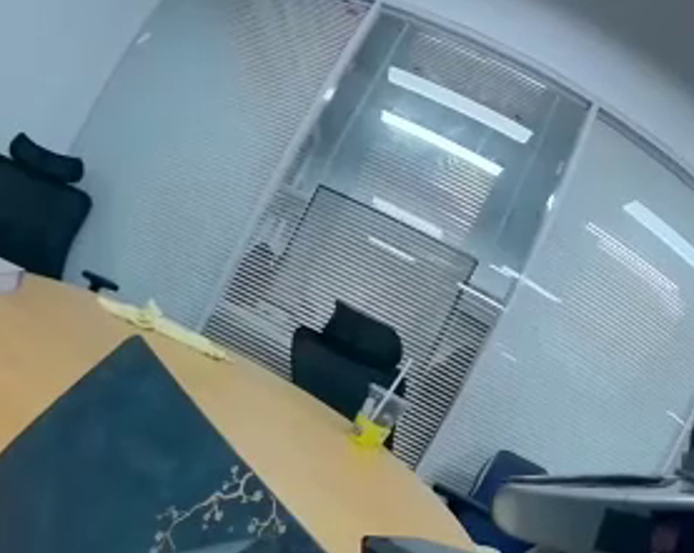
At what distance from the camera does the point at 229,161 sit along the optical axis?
1576 mm

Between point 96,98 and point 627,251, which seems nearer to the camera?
point 627,251

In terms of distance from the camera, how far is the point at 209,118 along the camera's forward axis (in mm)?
1610

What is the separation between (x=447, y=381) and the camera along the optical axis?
1.463m

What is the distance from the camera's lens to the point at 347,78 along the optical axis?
1647mm

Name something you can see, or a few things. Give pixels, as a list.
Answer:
- cover (131, 454)

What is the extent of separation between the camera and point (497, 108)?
1.613 m

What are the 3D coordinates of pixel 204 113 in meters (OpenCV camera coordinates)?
(-0.624, -0.752, 1.615)

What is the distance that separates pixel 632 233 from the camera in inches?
58.86

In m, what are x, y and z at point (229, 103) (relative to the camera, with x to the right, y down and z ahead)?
(-0.508, -0.787, 1.617)

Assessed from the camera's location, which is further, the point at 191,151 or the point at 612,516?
the point at 191,151

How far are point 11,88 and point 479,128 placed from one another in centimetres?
206.1

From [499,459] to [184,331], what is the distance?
117.3 centimetres

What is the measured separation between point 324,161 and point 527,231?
891 millimetres

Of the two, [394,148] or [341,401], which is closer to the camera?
[341,401]

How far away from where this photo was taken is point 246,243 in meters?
1.524

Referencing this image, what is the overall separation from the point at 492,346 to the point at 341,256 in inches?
27.71

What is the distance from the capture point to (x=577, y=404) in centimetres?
140.2
